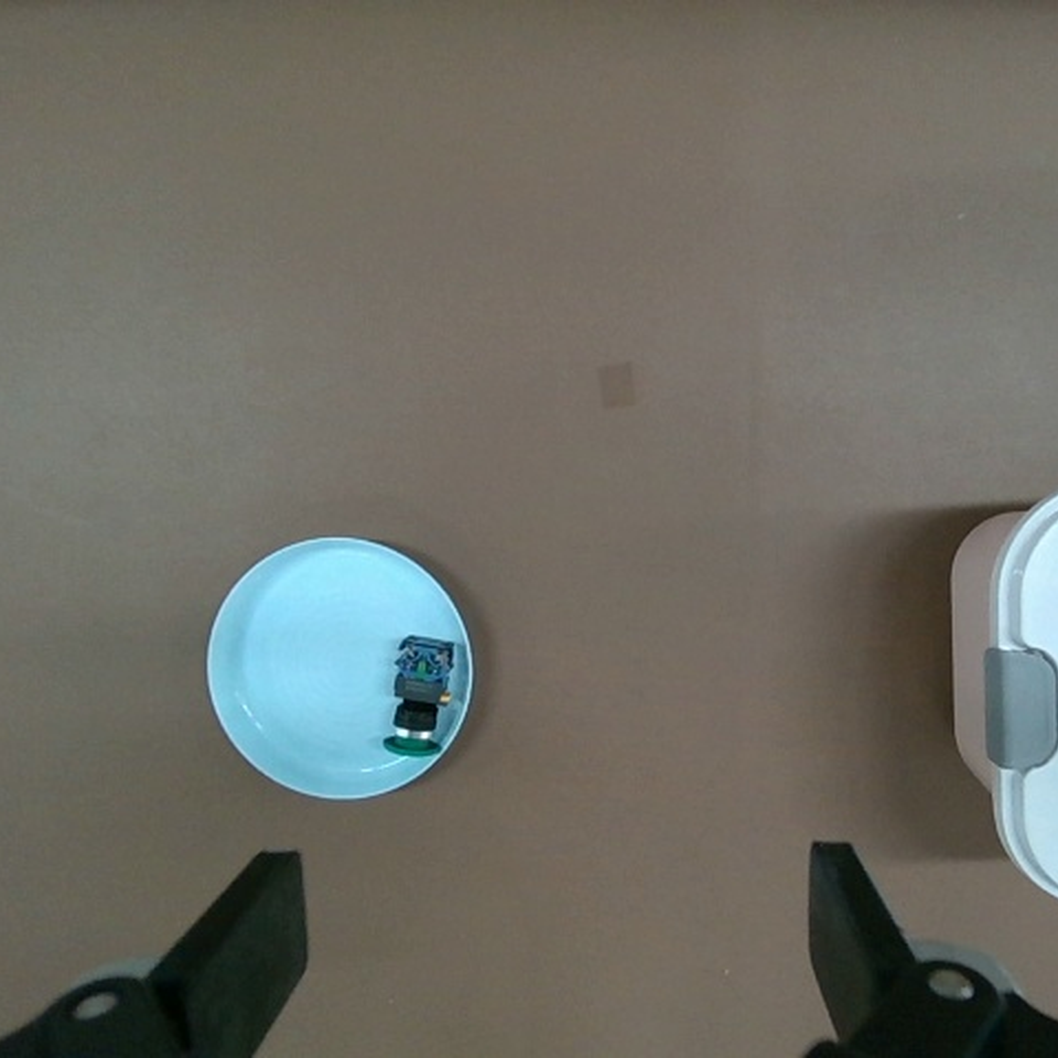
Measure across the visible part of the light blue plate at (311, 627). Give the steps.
Real size ≈ 18.2 cm
Edges: (340, 538), (340, 796)
Size in the image = 796 − 538 = 258 px
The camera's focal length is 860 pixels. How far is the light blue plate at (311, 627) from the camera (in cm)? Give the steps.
Distance from the camera = focal length × real size ÷ size in the image = 860 × 18.2 ÷ 258 = 60.7 cm
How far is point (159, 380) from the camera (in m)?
0.595
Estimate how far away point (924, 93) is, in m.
0.578
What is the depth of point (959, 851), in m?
0.617
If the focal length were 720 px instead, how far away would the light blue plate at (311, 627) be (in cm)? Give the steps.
Distance from the camera = focal length × real size ÷ size in the image = 720 × 18.2 ÷ 258 = 50.8 cm
